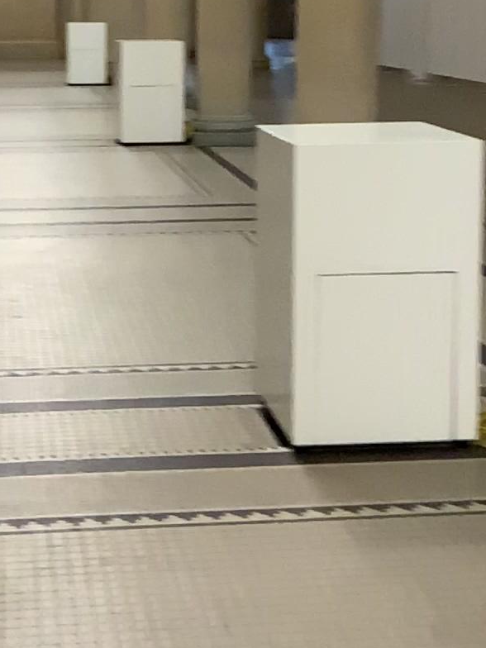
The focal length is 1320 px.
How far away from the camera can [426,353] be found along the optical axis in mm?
4330

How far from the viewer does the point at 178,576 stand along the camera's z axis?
3.42 metres

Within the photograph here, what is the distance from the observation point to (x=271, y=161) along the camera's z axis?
4429 mm

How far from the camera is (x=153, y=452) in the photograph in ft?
14.1

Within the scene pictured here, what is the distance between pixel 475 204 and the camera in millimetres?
4245

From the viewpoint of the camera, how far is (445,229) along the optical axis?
4.23 meters

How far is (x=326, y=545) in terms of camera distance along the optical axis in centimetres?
364

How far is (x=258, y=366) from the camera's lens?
4.88 meters

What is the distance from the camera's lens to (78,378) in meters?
4.83
